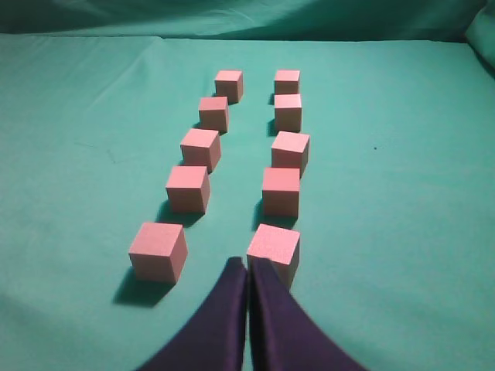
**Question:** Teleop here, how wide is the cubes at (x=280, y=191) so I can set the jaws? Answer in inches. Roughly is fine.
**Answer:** Something like 1 inch.

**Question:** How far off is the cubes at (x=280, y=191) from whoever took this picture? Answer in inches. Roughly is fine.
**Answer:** Depth: 12 inches.

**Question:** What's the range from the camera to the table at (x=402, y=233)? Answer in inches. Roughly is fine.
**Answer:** 12 inches from the camera.

